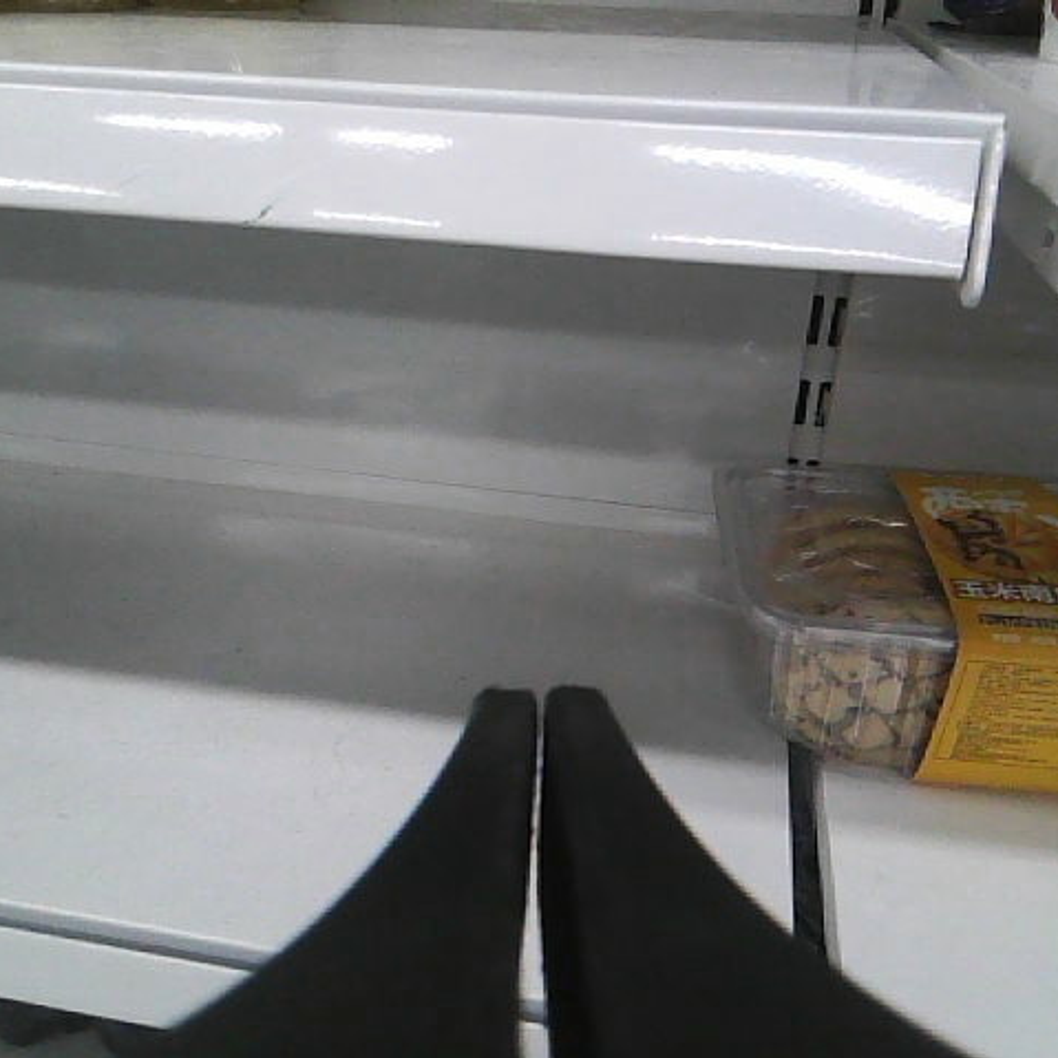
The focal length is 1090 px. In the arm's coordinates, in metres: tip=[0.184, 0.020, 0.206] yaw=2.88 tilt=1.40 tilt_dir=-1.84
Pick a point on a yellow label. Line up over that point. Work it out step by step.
Yellow label: pixel (1052, 674)
Where the gripper would land: below the picture
Error right in the picture ≈ 0.204 m
Error up in the picture ≈ 0.236 m
Picture right, in the arm's axes = (cos(yaw), sin(yaw)) = (cos(2.88), sin(2.88)) = (-0.966, 0.259)
Picture up, in the arm's axes = (-sin(yaw), cos(yaw)) = (-0.259, -0.966)
Move = error right × picture right + error up × picture up = 0.204 × (-0.966, 0.259) + 0.236 × (-0.259, -0.966) = (-0.258, -0.175) m
Target = tip + move = (0.184, 0.020) + (-0.258, -0.175) = (-0.074, -0.155) m
Length of the move = √((-0.258)² + (-0.175)²) = 0.312 m
Already lined up (within 0.02 m)? 0.312 ≥ 0.02, so no
